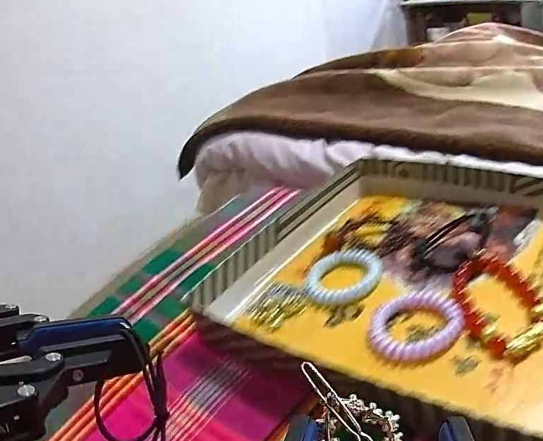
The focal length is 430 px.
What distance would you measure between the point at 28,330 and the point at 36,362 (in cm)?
4.6

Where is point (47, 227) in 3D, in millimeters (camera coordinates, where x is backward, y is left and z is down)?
(-1245, 714, -17)

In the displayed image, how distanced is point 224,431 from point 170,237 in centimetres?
138.1

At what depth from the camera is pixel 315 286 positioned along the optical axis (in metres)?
0.29

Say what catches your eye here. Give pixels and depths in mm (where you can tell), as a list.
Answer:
- hair tie (131, 411)
- striped tray (518, 440): 132 mm
- white wall (27, 95)

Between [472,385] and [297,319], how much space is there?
12.4 cm

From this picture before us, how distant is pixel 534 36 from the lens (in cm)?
140.0

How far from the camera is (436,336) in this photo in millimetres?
214

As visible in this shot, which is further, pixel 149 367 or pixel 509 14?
pixel 509 14

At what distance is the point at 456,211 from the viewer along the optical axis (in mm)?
342

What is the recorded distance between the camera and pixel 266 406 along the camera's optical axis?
0.23m

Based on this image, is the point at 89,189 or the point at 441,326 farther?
the point at 89,189

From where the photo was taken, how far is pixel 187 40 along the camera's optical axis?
1.48 m

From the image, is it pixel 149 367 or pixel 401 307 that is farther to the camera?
pixel 401 307

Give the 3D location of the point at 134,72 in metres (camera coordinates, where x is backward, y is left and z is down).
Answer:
(-1.371, 0.481, -0.516)

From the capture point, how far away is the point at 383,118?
71.8 centimetres

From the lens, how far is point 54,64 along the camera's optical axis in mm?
1174

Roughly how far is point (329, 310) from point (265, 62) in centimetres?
163.9
